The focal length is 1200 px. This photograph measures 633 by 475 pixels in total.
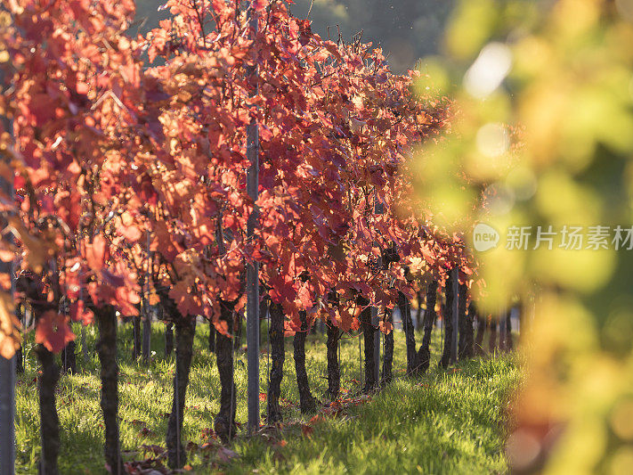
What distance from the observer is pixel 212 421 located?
574 inches

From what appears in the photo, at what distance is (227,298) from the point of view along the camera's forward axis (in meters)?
9.08

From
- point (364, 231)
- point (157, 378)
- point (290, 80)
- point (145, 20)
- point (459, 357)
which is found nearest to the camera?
point (145, 20)

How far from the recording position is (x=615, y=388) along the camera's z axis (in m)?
2.70

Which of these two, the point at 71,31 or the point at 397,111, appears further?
the point at 397,111

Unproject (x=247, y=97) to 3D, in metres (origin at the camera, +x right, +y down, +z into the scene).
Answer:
(-0.56, -1.13, 9.69)

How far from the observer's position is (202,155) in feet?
24.9

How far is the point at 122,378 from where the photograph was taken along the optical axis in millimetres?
21134

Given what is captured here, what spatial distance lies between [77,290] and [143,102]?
54.3 inches

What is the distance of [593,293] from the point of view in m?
2.68

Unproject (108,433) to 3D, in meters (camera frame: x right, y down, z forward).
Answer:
(-1.47, 1.38, 8.42)

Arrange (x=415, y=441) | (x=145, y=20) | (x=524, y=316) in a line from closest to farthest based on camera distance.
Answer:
(x=145, y=20)
(x=415, y=441)
(x=524, y=316)

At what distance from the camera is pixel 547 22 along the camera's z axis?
2993mm

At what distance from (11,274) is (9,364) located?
0.54 metres

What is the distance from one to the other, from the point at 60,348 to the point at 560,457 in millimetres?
4087

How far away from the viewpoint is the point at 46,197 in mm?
6302

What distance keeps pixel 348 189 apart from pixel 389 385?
2.91 meters

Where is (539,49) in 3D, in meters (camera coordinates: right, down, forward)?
(0.54, -0.46, 2.92)

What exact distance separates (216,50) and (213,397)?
9.12 meters

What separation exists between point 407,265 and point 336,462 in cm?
952

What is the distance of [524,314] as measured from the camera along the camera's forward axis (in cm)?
1576

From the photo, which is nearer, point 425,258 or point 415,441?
point 415,441

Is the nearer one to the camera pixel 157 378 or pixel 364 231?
pixel 364 231
